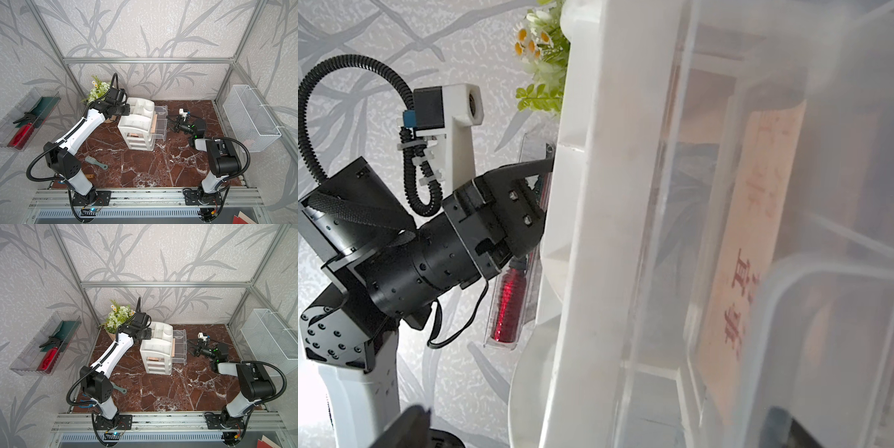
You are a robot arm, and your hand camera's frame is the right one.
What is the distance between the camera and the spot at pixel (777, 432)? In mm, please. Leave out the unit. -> 91
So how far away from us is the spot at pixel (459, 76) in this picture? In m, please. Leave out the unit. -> 0.801
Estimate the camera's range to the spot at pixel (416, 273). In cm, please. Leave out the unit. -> 34.2
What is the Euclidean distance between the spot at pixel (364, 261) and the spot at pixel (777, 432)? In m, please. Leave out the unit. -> 0.343
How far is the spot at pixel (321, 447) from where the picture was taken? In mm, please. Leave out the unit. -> 887
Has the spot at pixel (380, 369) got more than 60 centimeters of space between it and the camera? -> no
